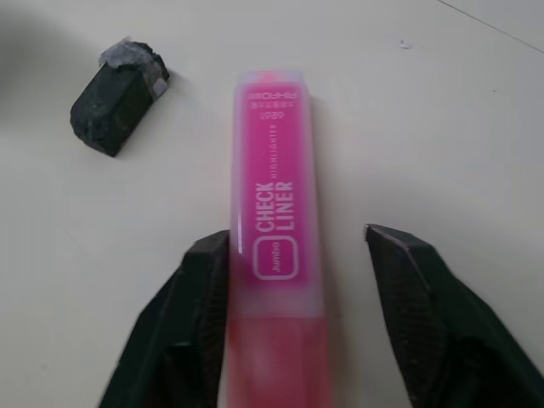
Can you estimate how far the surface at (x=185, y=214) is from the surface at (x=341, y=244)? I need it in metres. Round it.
Estimated: 0.05 m.
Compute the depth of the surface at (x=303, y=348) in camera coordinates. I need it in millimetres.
Depth: 83 mm.
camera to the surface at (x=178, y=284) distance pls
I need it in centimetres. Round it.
Maybe 7 cm.
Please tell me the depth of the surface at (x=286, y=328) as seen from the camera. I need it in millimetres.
It's 84 mm away.
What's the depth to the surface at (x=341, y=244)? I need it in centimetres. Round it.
10 cm from the camera.
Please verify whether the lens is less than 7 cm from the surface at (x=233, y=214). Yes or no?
No.
